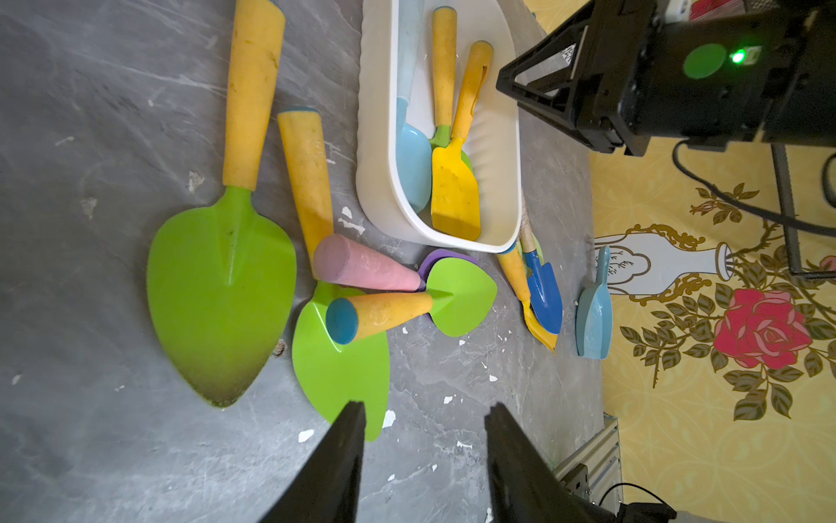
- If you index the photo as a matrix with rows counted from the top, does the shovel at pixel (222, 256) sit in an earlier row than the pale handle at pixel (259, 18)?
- No
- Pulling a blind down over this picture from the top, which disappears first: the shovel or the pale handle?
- The pale handle
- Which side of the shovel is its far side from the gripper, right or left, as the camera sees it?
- Left
